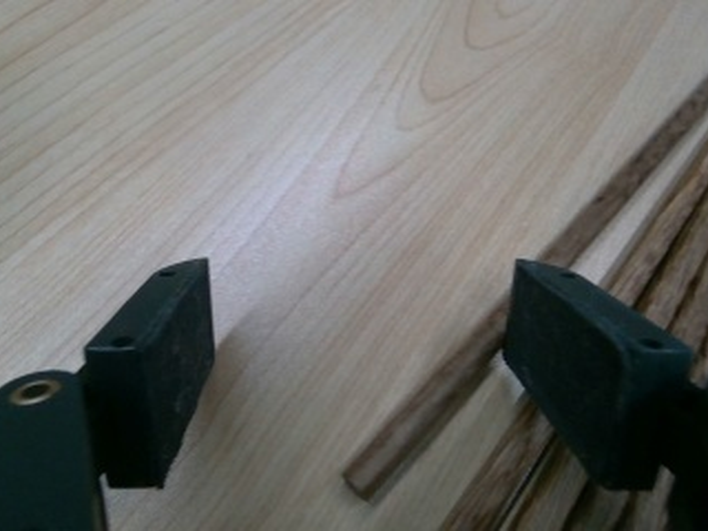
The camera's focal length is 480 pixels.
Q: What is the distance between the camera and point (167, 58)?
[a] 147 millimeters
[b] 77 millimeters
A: a
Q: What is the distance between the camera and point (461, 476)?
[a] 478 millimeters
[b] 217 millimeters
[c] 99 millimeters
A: c
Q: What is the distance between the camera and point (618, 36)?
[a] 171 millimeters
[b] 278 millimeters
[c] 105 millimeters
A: a
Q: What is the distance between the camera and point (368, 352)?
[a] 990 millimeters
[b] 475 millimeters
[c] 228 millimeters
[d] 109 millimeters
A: d
